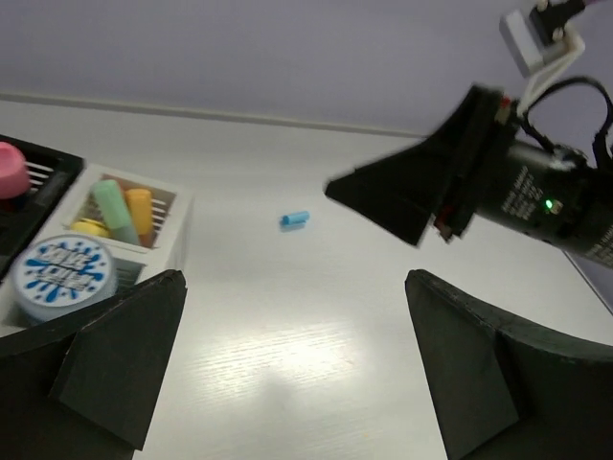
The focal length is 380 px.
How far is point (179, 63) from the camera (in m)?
0.635
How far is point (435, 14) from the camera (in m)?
0.687
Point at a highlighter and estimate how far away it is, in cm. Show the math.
Position in the image: (107, 194)
Edge pixels: (104, 218), (127, 210)
Apparent size = sqrt((127 - 104)^2 + (218 - 210)^2) = 24 px
Real size: about 2.2 cm
Depth = focal length * real size / apparent size = 380 * 2.2 / 24 = 34.8 cm
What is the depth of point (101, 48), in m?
0.584
